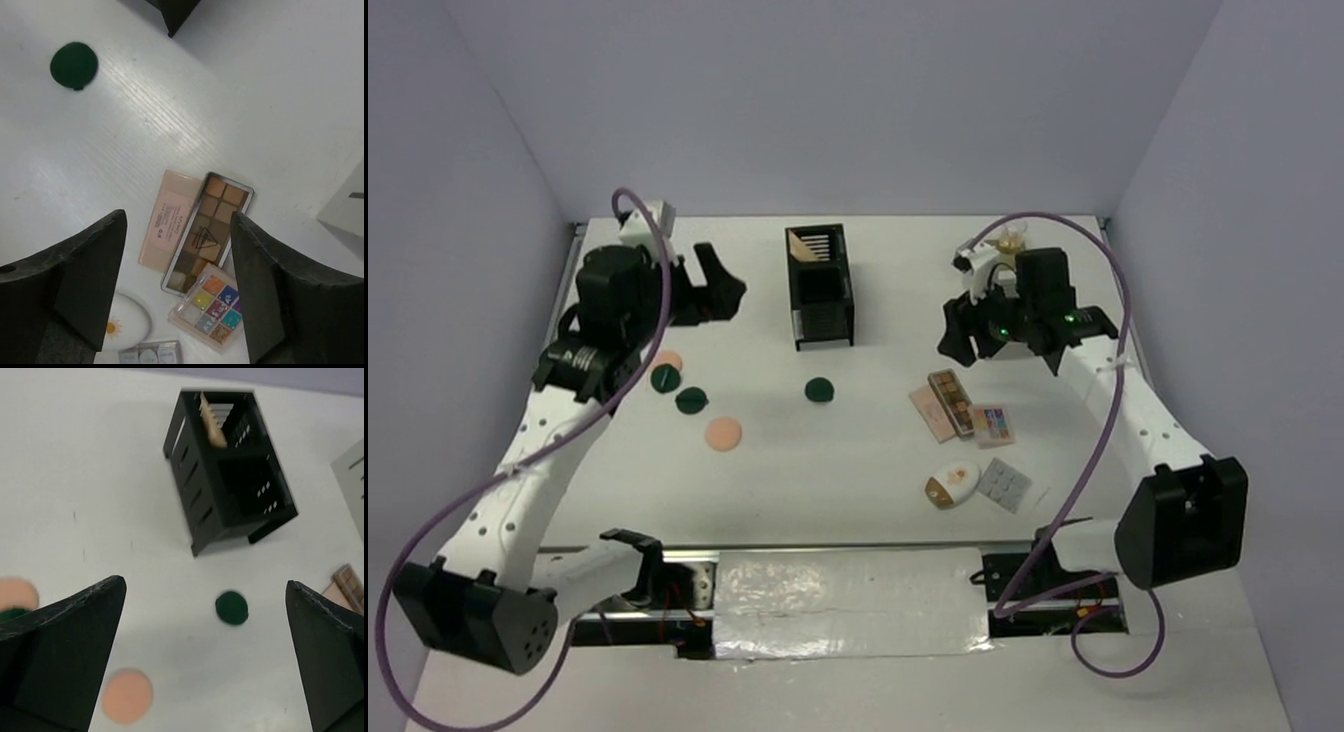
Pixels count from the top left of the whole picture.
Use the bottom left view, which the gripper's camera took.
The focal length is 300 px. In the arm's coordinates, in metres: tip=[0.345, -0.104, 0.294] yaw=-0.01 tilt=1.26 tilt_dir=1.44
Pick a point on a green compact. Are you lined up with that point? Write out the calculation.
Green compact: pixel (231, 607)
Going straight down, the gripper lands at: (140, 633)
Offset right in the picture ≈ 0.129 m
Offset up in the picture ≈ 0.041 m
Picture right, in the arm's axes = (cos(yaw), sin(yaw)) = (cos(-0.01), sin(-0.01)) = (1.000, -0.010)
Picture up, in the arm's axes = (-sin(yaw), cos(yaw)) = (0.010, 1.000)
Move = offset right * picture right + offset up * picture up = 0.129 * (1.000, -0.010) + 0.041 * (0.010, 1.000) = (0.129, 0.040) m
Goal = tip + move = (0.345, -0.104) + (0.129, 0.040) = (0.474, -0.064) m
Distance to move = sqrt(0.129^2 + 0.040^2) = 0.135 m
Lined up (within 0.02 m)? 0.135 >= 0.02, so no
